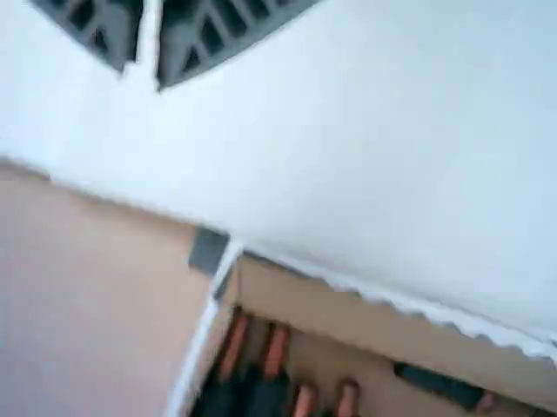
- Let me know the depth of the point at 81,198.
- 35.7 cm
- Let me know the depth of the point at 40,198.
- 35.5 cm
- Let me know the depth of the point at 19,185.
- 35.8 cm
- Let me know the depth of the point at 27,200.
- 35.5 cm
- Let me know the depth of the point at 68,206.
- 35.5 cm
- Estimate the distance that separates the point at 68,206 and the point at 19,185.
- 5.0 cm
